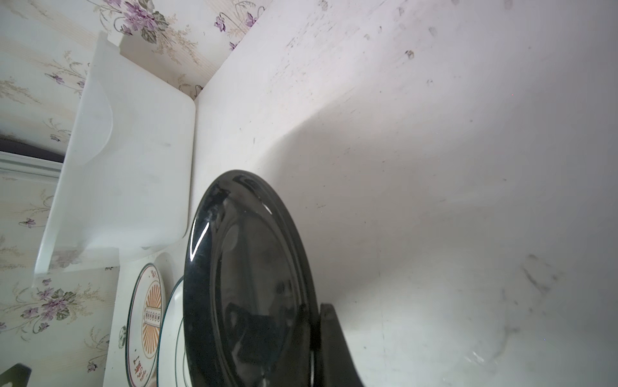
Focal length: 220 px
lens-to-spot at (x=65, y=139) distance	0.576 metres
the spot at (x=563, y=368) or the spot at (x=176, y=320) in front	the spot at (x=563, y=368)
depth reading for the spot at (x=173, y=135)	0.355 metres
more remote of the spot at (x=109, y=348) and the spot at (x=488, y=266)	the spot at (x=109, y=348)
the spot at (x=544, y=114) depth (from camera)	0.106 metres
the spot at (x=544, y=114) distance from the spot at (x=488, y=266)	0.075 metres
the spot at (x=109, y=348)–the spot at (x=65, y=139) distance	0.516 metres
